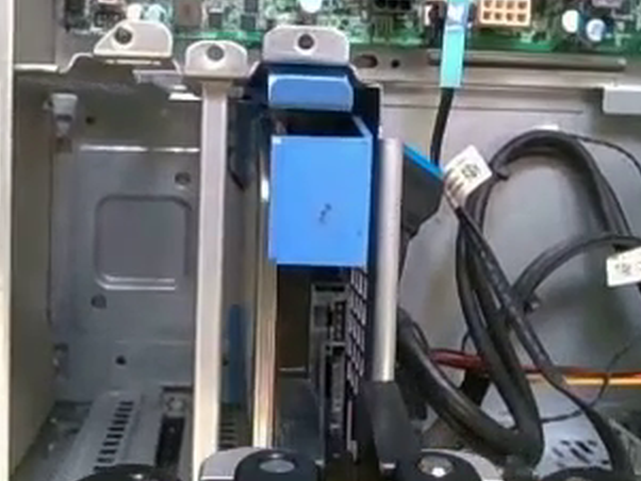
Operator: Under 0.1 m from the camera, the disk @ [322, 201]?
Robot: Nope
Operator: What's the depth of the grey drive cage @ [209, 233] in this frame in m?
Robot: Roughly 0.174 m
Operator: depth of the surface at [469, 181]
Use m.
Robot: Roughly 0.298 m
